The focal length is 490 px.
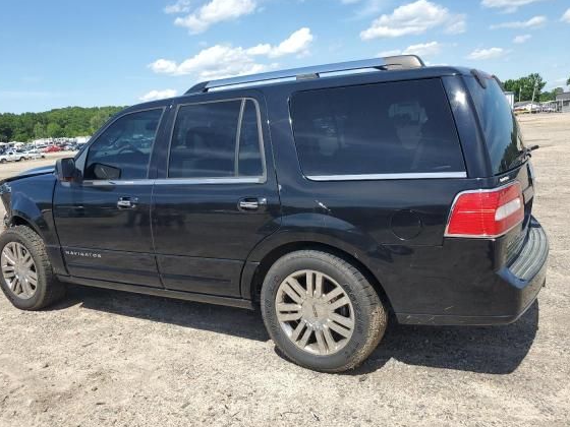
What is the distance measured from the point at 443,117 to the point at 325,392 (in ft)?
5.81

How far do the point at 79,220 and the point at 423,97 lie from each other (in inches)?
117

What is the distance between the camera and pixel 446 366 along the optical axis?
10.6ft

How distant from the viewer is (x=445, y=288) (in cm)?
279

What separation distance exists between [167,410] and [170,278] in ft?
3.73

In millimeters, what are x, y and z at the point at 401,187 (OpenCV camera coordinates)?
(665, -148, 2824)

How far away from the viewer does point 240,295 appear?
3526mm

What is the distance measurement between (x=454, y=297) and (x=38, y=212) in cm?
368

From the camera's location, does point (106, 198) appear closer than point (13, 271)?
Yes

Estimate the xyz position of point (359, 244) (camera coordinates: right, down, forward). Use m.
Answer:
(0.45, 0.19, 2.95)

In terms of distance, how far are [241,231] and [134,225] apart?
39.8 inches

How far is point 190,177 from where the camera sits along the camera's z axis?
364 cm

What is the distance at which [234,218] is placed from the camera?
3.37m

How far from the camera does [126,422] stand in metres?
2.79

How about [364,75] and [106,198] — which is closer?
[364,75]

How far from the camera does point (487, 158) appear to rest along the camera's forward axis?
2.71 m

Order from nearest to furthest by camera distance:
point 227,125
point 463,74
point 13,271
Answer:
point 463,74, point 227,125, point 13,271

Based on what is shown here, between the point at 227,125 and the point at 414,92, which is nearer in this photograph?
the point at 414,92

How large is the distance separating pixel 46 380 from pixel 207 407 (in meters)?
1.25

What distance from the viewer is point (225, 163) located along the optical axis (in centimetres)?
350

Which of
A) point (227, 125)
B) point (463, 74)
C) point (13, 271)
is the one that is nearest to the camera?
point (463, 74)

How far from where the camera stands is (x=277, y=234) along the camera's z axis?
3.21 m

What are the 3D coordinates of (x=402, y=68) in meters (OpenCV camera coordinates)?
(0.71, -0.87, 3.00)
